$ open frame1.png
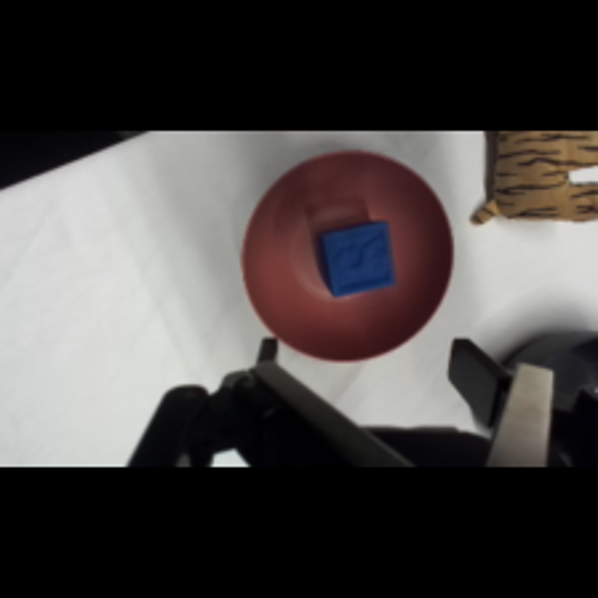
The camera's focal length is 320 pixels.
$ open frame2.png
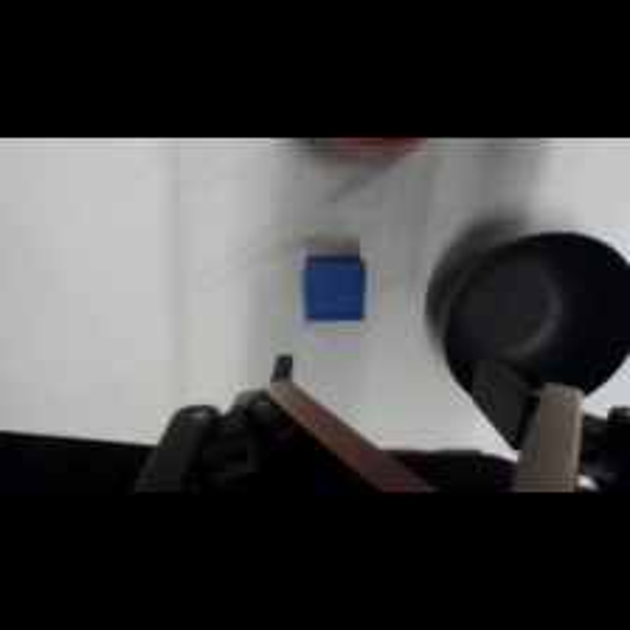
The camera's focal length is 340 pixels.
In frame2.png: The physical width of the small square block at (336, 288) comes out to 5.6 centimetres.
